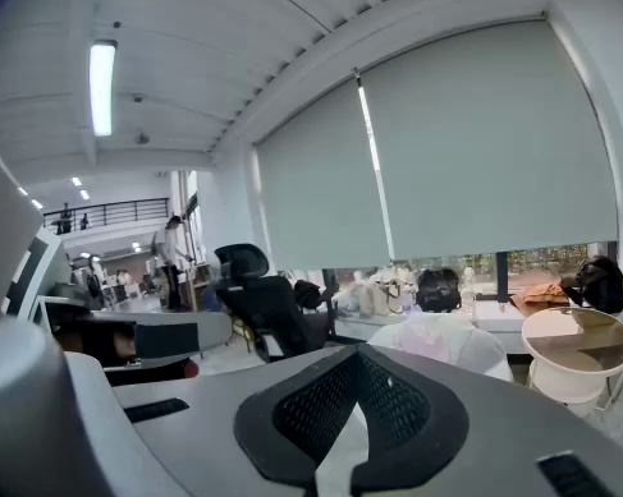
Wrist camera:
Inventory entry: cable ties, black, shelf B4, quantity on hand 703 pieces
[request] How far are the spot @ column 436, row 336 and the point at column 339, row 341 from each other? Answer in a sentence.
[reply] My estimate is 1.09 metres.
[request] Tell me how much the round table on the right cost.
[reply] I can't tell the price of the round table from the photo.
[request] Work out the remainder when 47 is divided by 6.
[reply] 5
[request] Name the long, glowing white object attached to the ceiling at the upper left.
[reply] A ceiling light
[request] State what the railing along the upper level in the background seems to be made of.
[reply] Metal
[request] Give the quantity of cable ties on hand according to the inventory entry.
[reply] 703 pieces
